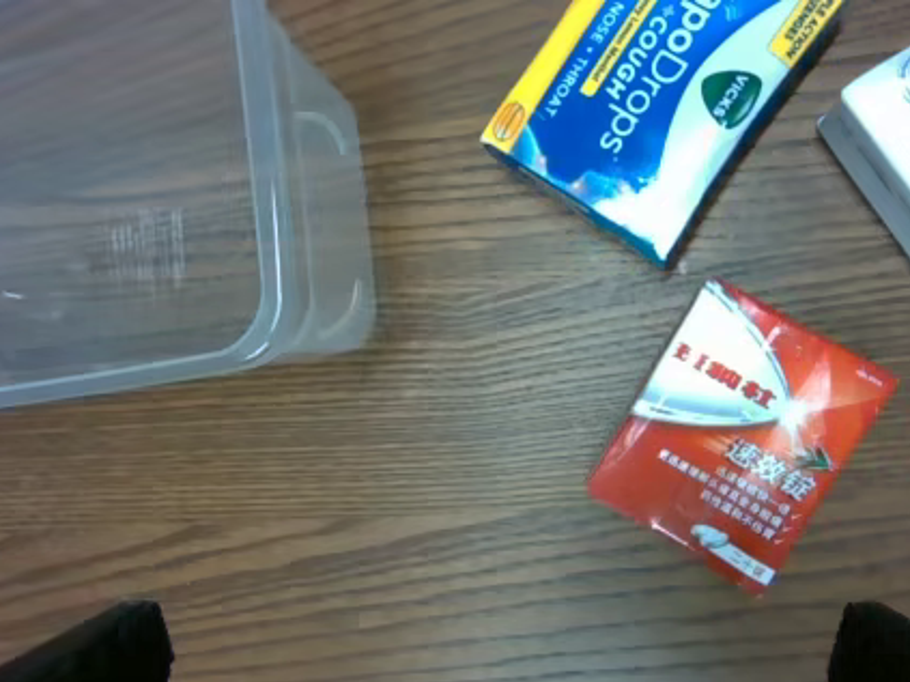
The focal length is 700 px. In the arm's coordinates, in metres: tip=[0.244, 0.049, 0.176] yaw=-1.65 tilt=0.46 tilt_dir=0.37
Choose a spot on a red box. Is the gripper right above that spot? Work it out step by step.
Red box: at (762, 399)
Where the gripper would land: (585, 475)
Error right in the image ≈ 0.059 m
Error up in the image ≈ 0.028 m
Image right, in the arm's axes = (cos(yaw), sin(yaw)) = (cos(-1.65), sin(-1.65)) = (-0.079, -0.997)
Image up, in the arm's axes = (-sin(yaw), cos(yaw)) = (0.997, -0.079)
Move = error right * image right + error up * image up = 0.059 * (-0.079, -0.997) + 0.028 * (0.997, -0.079) = (0.023, -0.061) m
Target = tip + move = (0.244, 0.049) + (0.023, -0.061) = (0.267, -0.012) m
Distance to move = sqrt(0.023^2 + (-0.061)^2) = 0.065 m
Lined up (within 0.02 m)? 0.065 >= 0.02, so no
